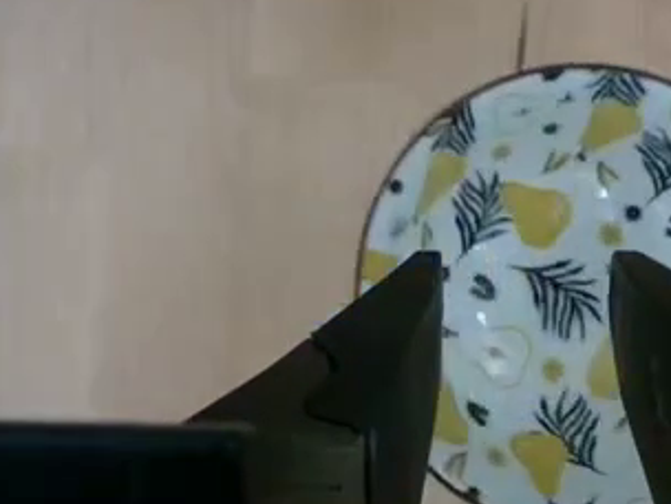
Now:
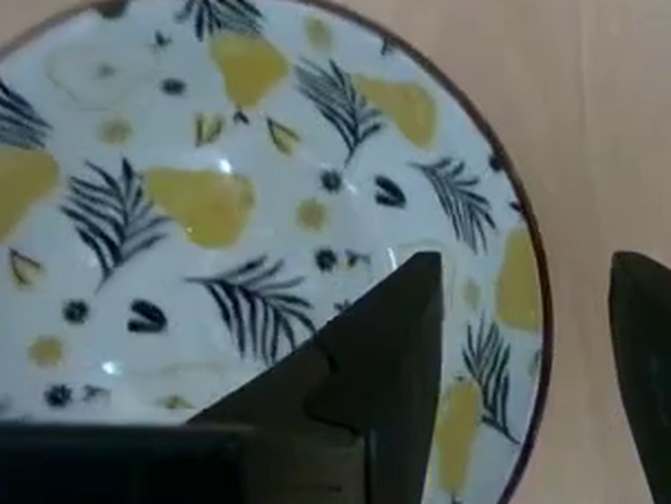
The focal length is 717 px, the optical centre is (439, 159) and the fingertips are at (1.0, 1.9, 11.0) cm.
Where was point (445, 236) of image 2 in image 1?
out of view
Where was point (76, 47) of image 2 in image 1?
[517, 95]
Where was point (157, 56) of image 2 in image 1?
[557, 108]
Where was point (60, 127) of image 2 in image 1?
[478, 144]
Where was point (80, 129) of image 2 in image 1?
[486, 147]
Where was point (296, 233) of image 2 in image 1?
[597, 246]
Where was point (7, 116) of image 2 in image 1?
[462, 132]
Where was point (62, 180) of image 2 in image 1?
[461, 179]
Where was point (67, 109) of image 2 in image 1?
[488, 133]
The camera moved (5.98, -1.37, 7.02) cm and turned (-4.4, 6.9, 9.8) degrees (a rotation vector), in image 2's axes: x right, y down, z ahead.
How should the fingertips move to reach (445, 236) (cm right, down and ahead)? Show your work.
Match in image 1: out of view, so can't triangulate
Depth ≈ 15.5 cm
Right of the camera = (x − centre x) × depth / focal length = (445 − 439) × 15.5 / 717 = 0.1 cm
Down from the camera = (y − centre y) × depth / focal length = (236 − 159) × 15.5 / 717 = 1.7 cm
From the fingertips = (right, down, depth) − fingertips = (0.1, 1.7, 15.5) − (1.0, 1.9, 11.0) = (-0.9, -0.2, 4.5) cm
Between the fingers? no
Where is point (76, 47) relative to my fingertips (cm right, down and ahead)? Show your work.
Match in image 1: (517, 95)
Lens distortion: small
Corrected for the turn = (517, 95) rotated by (4.4, -6.9, -9.8) degrees = (414, 35)
Shift in x = 414 − 76 = 338 px
Pixels from centre = 414 − 439 = -25 px
Depth = (focal length × move right − pixels from centre × move ahead) / shift = (717 × 5.98 − (-25) × 7.02) / 338 = (4287.66 − (-175.5)) / 338 = 4463.16 / 338 = 13.2 cm
Right of the camera = (x − centre x) × depth / focal length = (76 − 439) × 13.2 / 717 = -6.7 cm
Down from the camera = (y − centre y) × depth / focal length = (47 − 159) × 13.2 / 717 = -2.1 cm
From the fingertips = (right, down, depth) − fingertips = (-6.7, -2.1, 13.2) − (1.0, 1.9, 11.0) = (-7.7, -4.0, 2.2) cm
Between the fingers? no
